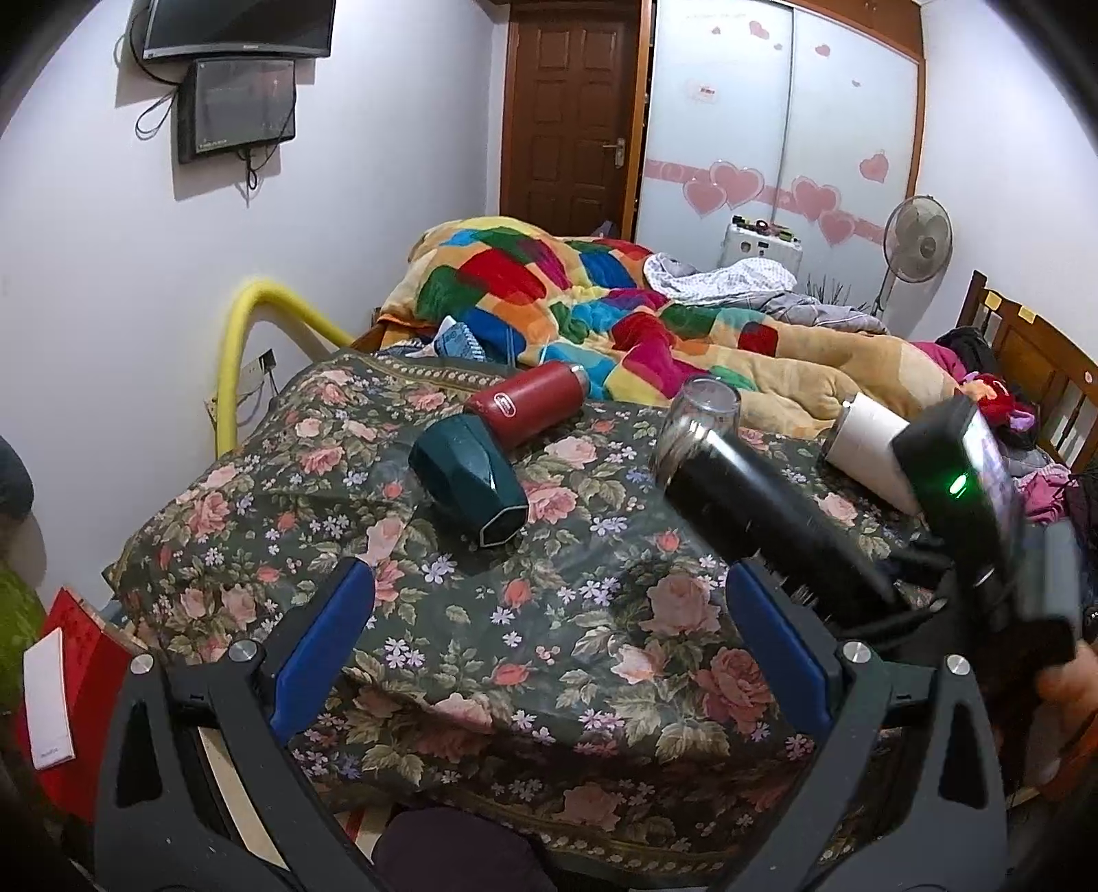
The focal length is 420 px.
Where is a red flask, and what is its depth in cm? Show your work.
Position in the image: (528, 405)
Edges: (516, 373), (547, 429)
Size in pixels = sqrt((547 - 516)**2 + (429 - 373)**2) = 64 px
Real size ~ 5.9 cm
Distance from the camera = focal length * real size / size in pixels = 420 * 5.9 / 64 = 38.7 cm
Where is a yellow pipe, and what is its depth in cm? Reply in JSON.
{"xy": [240, 330], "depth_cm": 93.5}
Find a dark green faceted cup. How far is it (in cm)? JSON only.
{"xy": [473, 481], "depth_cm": 28.9}
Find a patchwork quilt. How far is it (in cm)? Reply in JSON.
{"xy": [583, 296], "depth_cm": 94.0}
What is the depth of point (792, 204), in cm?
162.6
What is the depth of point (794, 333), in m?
0.735
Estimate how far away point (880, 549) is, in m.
0.301
